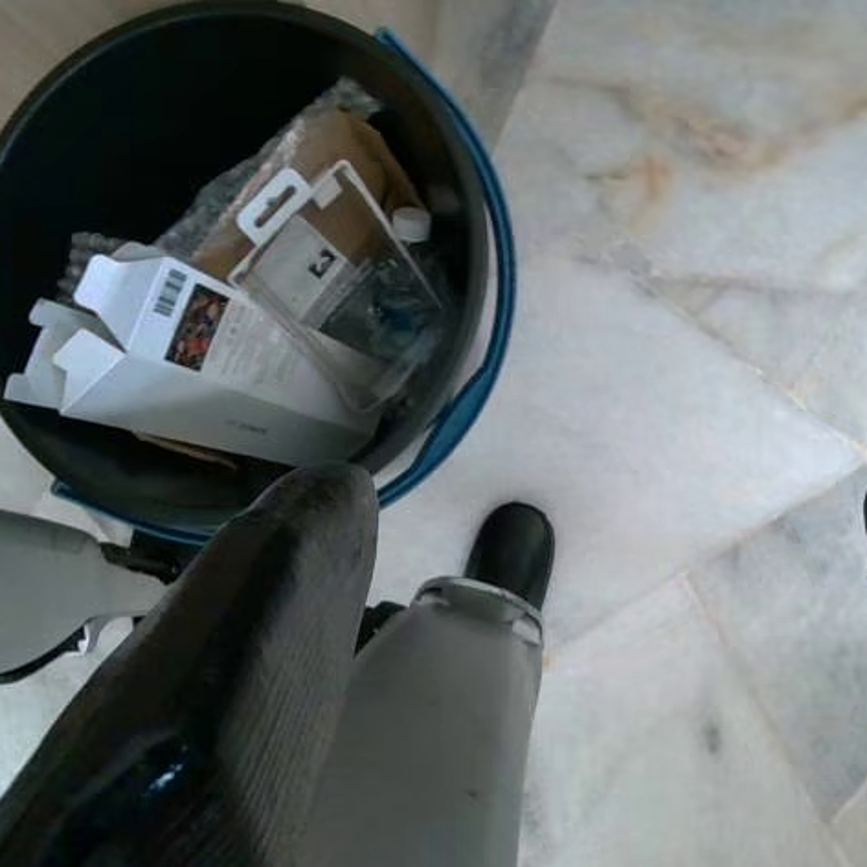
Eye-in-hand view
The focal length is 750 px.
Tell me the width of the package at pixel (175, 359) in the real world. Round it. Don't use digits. ten centimetres
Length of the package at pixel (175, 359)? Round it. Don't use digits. eighteen centimetres
